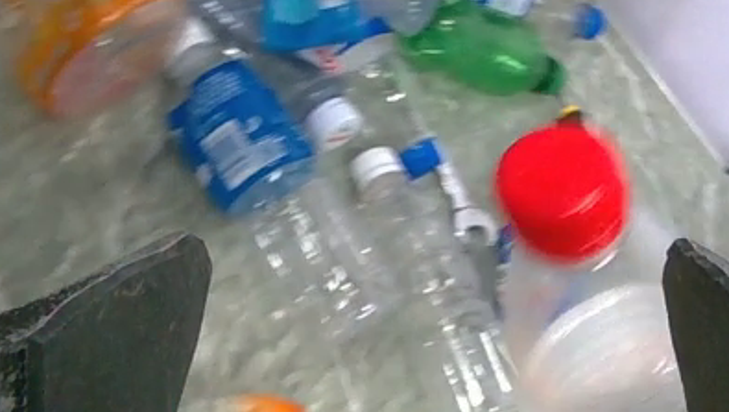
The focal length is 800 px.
Between the surface at (209, 176) and the surface at (412, 220), the one lying at greater depth is the surface at (412, 220).
The surface at (467, 52) has a depth from the camera of 58 centimetres.
The surface at (262, 372) has a depth from the camera of 46 centimetres.
When the surface at (168, 100) and the surface at (510, 67) are compared by distance to the camera, the closer is the surface at (168, 100).
Along the camera's viewing axis, the surface at (194, 302) is 15 centimetres out.
